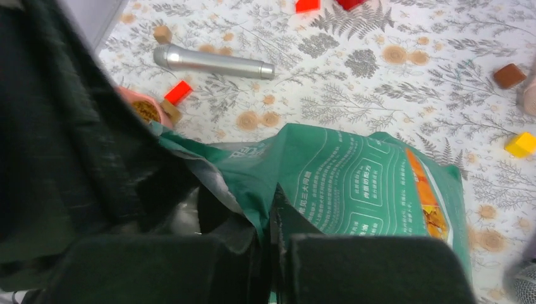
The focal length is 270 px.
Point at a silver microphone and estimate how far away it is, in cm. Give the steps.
Position in the image: (176, 58)
Endpoints: (154, 53), (273, 76)
Size in pixels = √((273 - 154)² + (76 - 53)²) = 121 px
Real size ≈ 23.1 cm
Distance from the camera = focal length · real size / size in pixels = 270 · 23.1 / 121 = 51.5 cm
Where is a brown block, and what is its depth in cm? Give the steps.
Position in the image: (509, 76)
Endpoints: (503, 67), (515, 85)
Size in pixels = √((515 - 503)² + (85 - 67)²) = 22 px
Real size ≈ 3.3 cm
Distance from the camera = focal length · real size / size in pixels = 270 · 3.3 / 22 = 40.5 cm
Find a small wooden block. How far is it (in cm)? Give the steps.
Position in the image: (174, 113)
Endpoints: (161, 101), (178, 120)
Size in pixels = √((178 - 161)² + (120 - 101)²) = 25 px
Real size ≈ 4.6 cm
Distance from the camera = focal length · real size / size in pixels = 270 · 4.6 / 25 = 49.7 cm
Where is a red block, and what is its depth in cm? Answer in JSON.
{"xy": [181, 91], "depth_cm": 51.1}
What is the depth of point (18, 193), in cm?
7.6
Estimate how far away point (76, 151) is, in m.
0.086
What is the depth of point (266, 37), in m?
0.541
